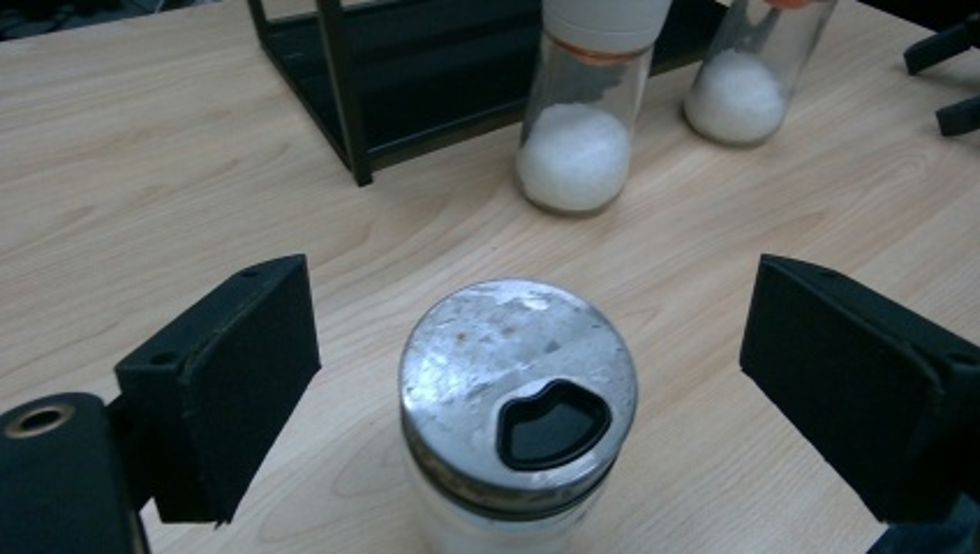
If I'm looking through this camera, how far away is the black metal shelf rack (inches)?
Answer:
About 9.8 inches
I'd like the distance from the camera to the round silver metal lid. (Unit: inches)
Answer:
About 4.0 inches
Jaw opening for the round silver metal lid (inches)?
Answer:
About 1.9 inches
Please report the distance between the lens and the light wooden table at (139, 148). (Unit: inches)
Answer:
About 12.3 inches
